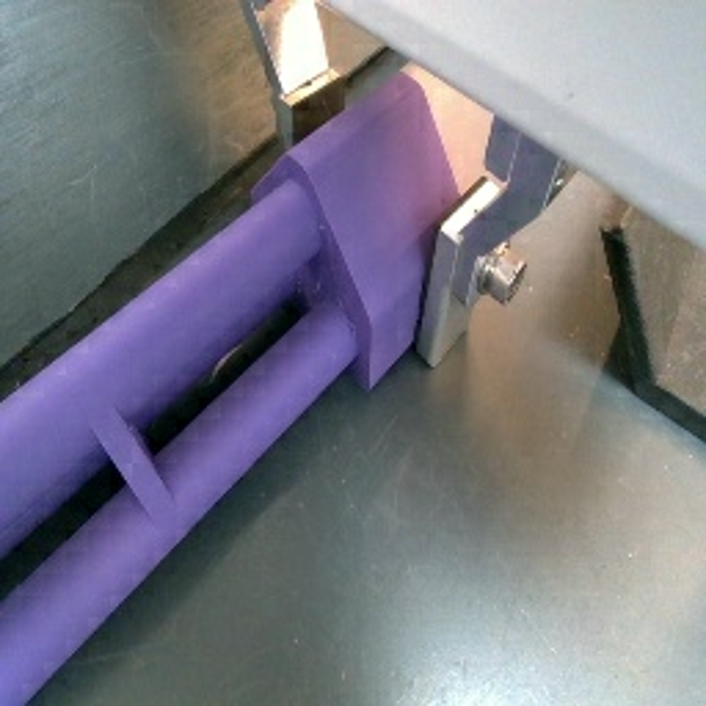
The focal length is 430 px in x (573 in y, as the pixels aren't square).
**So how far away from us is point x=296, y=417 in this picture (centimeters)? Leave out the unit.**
12.0

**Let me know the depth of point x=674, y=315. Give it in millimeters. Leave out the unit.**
136

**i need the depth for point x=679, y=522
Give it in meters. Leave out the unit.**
0.113

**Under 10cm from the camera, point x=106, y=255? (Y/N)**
N

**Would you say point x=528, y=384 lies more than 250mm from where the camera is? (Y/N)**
N

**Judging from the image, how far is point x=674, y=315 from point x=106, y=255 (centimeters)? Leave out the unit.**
18.1

